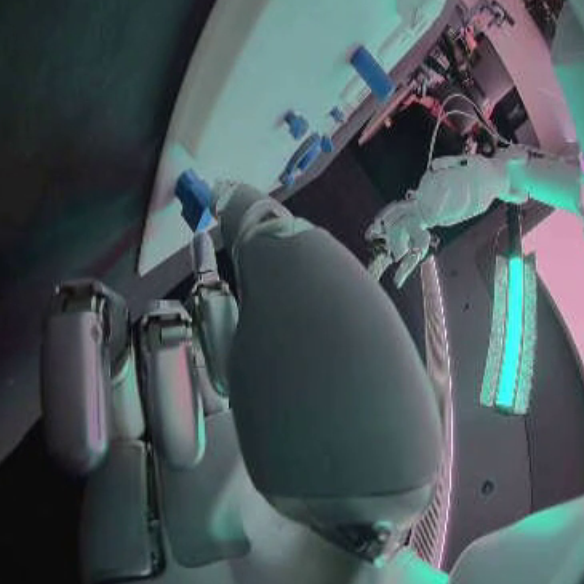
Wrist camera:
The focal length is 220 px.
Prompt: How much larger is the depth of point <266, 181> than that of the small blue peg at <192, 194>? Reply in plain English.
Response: Just about 157 mm.

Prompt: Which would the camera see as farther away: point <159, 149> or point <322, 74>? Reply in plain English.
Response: Point <322, 74> is farther.

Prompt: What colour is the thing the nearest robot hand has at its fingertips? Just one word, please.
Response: Blue

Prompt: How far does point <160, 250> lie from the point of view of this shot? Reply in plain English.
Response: About 157 mm.

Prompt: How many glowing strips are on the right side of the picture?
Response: There is one glowing strip.

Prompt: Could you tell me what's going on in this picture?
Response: A robot hand in the foreground reaches toward a pale tabletop with several blue pieces on it, while another robot hand is visible to the right.

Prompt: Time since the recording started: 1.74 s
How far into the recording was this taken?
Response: 1.74 seconds in

